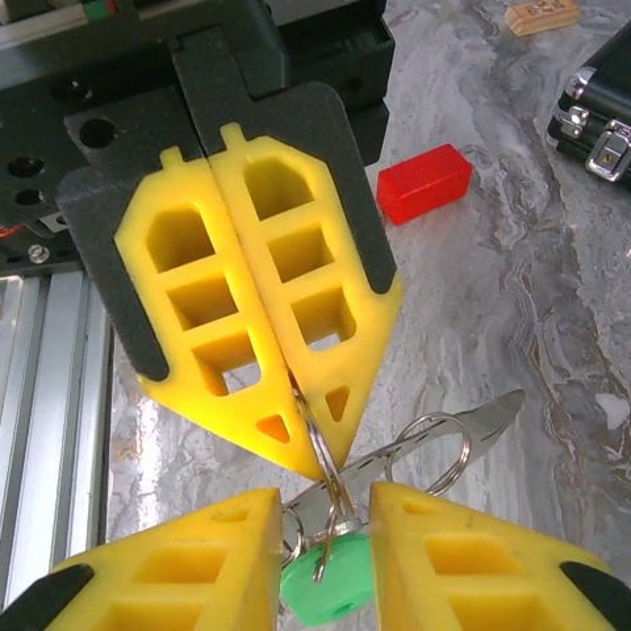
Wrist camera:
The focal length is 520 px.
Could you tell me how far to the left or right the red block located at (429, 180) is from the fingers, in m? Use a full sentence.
The horizontal offset in the image from the tool tip to the red block located at (429, 180) is 0.074 m right.

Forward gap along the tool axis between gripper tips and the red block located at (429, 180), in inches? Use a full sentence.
Along where the gripper points, the separation between its tips and the red block located at (429, 180) is 11.2 in.

